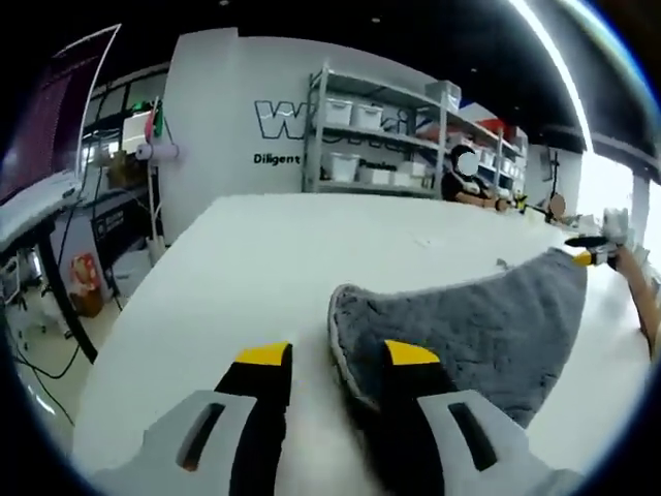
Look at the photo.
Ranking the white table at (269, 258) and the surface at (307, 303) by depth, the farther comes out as the white table at (269, 258).
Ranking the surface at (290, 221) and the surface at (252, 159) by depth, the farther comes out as the surface at (252, 159).
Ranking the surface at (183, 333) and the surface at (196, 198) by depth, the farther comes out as the surface at (196, 198).
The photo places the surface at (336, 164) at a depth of 2.11 meters.
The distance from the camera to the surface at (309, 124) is 2.22 meters.
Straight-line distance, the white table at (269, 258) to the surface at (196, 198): 2.36 meters.
